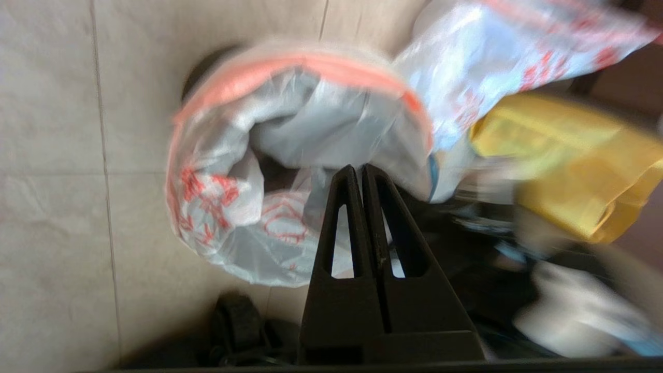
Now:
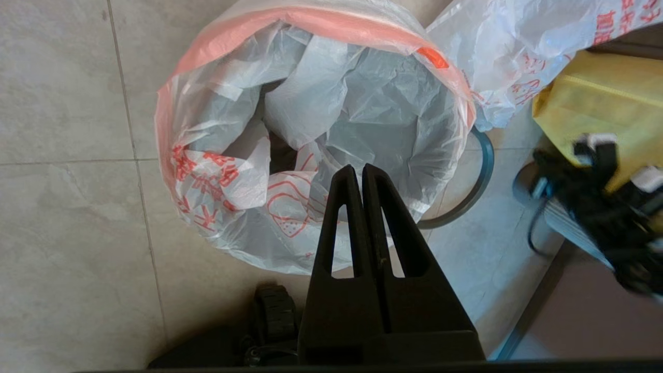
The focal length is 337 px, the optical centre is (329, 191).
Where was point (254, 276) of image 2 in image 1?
[217, 287]
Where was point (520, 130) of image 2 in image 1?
[459, 152]
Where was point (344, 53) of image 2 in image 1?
[343, 96]
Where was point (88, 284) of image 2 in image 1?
[38, 301]
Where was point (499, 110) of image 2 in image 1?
[446, 137]
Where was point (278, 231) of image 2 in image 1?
[270, 246]
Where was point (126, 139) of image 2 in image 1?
[97, 151]
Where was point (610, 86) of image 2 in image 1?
[531, 121]
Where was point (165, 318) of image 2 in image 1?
[121, 334]
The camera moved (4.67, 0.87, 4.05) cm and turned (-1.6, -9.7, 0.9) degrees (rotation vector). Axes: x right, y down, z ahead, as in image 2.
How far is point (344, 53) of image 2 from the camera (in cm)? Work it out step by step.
In image 1: (343, 96)
Lens distortion: small
With the camera's turn undone = (343, 96) rotated by (1.6, 9.7, -0.9) degrees = (400, 83)
Parallax in x = 400 - 344 = 56 px
Pixels from centre = 400 - 329 = 71 px
Depth = (focal length * move right - pixels from centre * move ahead) / parallax = (337 * 4.67 - 71 * 4.05) / 56 = (1573.79 - 287.55) / 56 = 1286.24 / 56 = 23.0 cm
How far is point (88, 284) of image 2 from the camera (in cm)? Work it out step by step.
In image 1: (38, 301)
Lens distortion: small
With the camera's turn undone = (38, 301) rotated by (1.6, 9.7, -0.9) degrees = (129, 282)
Parallax in x = 129 - 88 = 41 px
Pixels from centre = 129 - 329 = -200 px
Depth = (focal length * move right - pixels from centre * move ahead) / parallax = (337 * 4.67 - (-200) * 4.05) / 41 = (1573.79 - (-810)) / 41 = 2383.79 / 41 = 58.1 cm
